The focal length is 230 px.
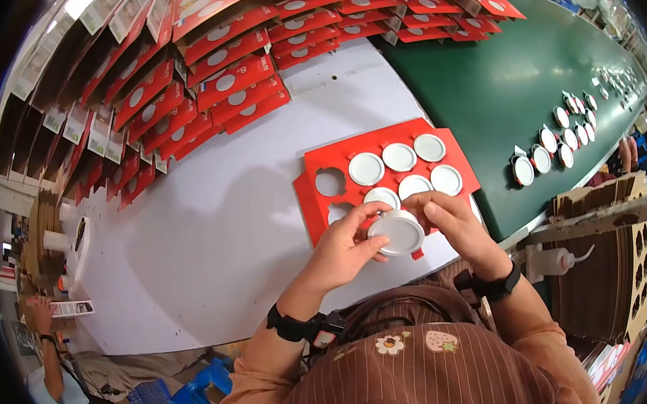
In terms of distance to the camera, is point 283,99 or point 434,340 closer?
point 434,340

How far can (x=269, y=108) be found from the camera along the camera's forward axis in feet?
1.72

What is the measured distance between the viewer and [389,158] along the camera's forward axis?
0.47 meters

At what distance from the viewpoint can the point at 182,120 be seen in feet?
1.39

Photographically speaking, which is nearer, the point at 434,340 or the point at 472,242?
the point at 434,340

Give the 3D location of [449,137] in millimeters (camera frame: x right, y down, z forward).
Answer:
(297, -157, 483)

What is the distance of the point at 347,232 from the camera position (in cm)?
27.8

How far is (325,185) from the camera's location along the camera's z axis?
48.4 centimetres

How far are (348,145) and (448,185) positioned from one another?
0.778 ft

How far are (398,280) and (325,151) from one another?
12.66 inches

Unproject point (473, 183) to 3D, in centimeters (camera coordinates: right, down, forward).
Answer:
(33.6, -4.5, 44.6)

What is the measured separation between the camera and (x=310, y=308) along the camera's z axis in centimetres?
28.1

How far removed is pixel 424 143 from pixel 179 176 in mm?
660

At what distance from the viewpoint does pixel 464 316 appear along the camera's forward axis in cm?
31.6

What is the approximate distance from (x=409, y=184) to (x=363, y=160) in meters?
0.11

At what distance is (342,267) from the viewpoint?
27.4 centimetres

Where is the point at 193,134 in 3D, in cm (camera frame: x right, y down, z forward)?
(-31.7, -16.7, 49.0)

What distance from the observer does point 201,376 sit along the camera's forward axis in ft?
2.99

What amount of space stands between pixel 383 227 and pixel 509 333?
263mm

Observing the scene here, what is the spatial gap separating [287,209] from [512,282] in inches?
18.13

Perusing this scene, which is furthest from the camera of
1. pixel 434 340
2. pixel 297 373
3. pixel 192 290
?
pixel 192 290

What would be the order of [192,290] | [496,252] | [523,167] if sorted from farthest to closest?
[192,290]
[523,167]
[496,252]

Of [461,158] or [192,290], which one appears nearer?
[461,158]
